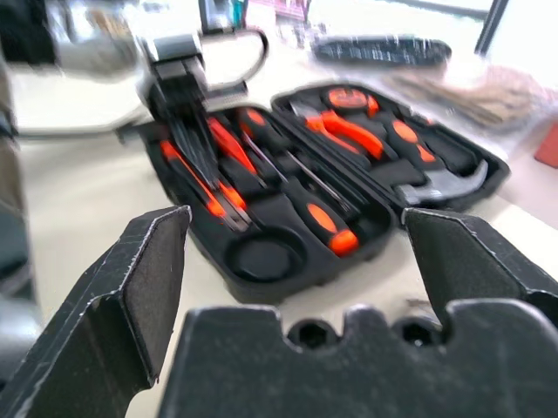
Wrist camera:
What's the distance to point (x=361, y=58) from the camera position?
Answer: The camera is 59.0 centimeters from point (x=361, y=58).
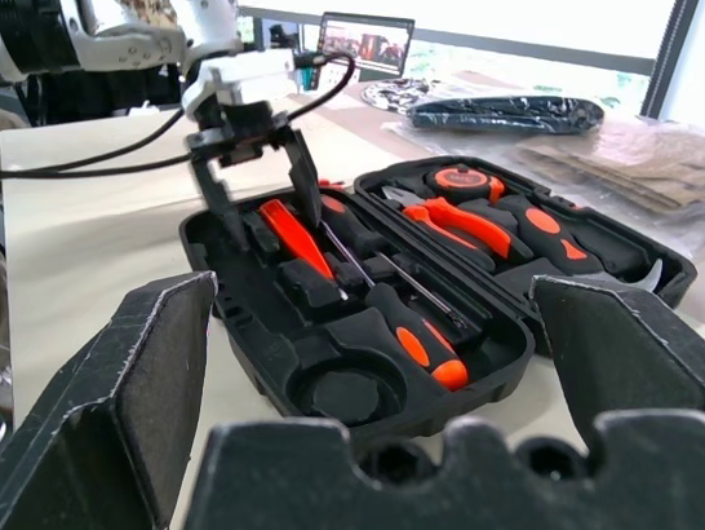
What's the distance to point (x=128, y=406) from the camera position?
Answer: The camera is 6.0 centimeters from point (x=128, y=406).
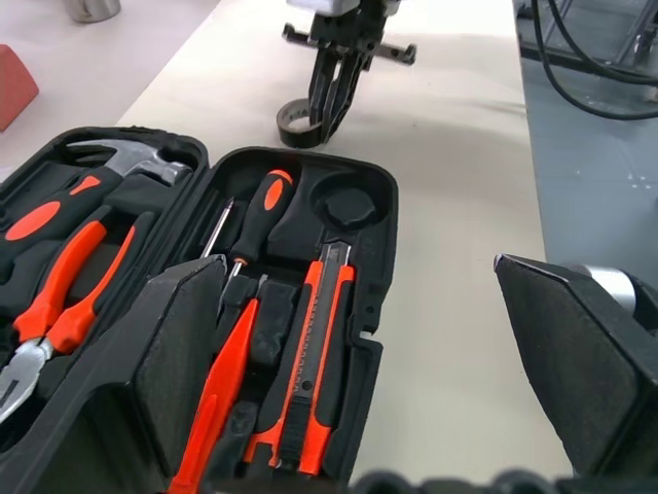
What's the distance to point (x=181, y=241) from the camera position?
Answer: The camera is 27.0 centimeters from point (x=181, y=241).
